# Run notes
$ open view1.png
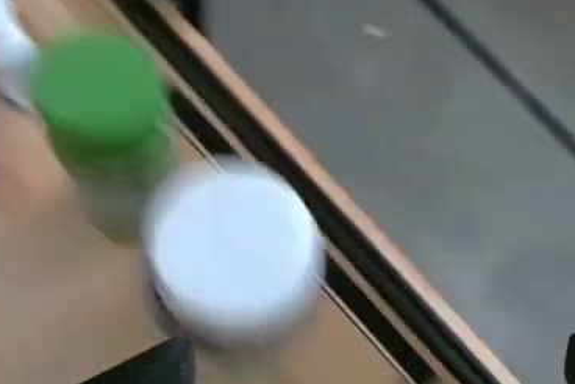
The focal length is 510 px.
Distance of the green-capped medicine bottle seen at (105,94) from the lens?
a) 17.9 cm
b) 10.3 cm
a
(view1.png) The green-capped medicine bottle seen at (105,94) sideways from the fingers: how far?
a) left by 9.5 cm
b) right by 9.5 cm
a
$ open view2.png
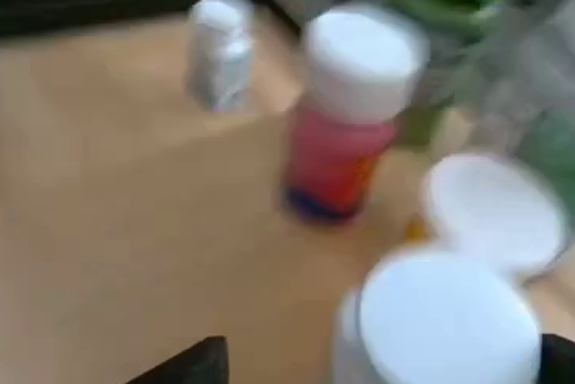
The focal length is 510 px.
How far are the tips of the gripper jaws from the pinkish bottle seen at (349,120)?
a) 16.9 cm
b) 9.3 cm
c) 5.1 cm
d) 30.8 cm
b
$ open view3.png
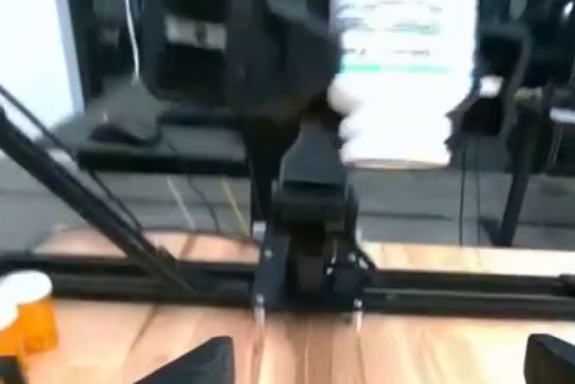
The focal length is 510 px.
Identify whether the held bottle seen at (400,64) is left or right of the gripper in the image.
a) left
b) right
b
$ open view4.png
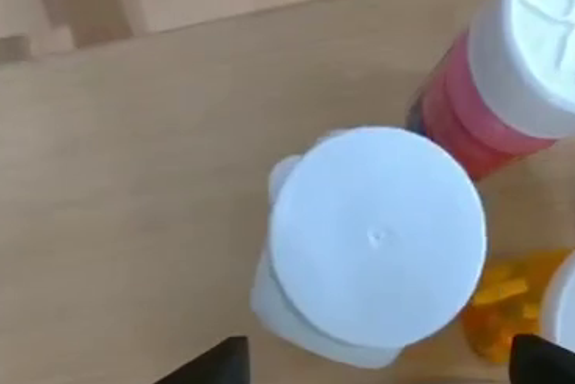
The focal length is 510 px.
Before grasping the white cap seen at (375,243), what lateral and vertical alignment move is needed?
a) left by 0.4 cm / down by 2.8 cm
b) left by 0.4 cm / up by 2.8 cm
b
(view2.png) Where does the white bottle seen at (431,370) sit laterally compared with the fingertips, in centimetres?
right by 0.7 cm
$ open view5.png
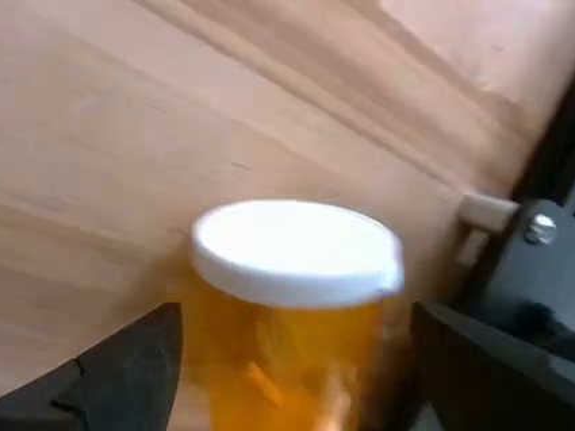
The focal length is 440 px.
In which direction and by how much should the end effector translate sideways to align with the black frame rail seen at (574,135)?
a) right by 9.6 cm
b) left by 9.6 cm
a
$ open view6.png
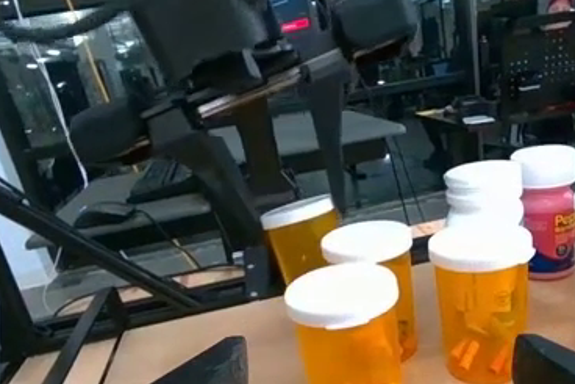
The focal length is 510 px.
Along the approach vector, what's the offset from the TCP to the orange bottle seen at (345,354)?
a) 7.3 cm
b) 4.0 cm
a
